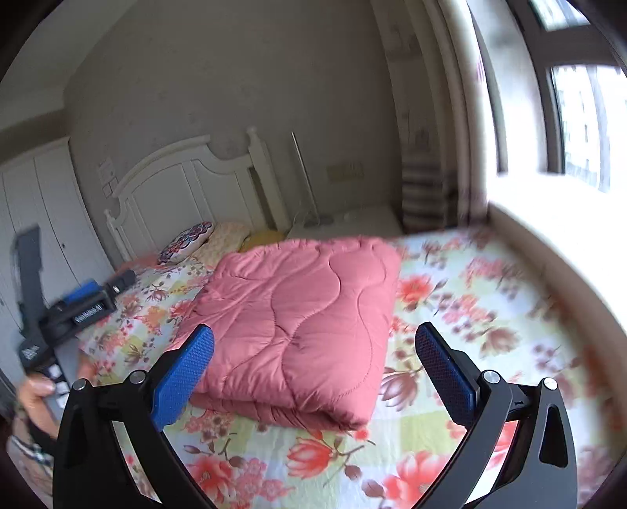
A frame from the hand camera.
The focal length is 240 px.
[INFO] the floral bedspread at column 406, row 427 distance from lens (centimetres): 18.1
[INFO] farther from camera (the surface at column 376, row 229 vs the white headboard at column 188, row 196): white headboard at column 188, row 196
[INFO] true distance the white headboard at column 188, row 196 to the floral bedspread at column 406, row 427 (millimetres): 1458
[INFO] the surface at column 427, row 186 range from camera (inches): 30.2
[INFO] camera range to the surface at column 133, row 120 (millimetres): 1070
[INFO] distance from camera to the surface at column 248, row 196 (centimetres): 121.8
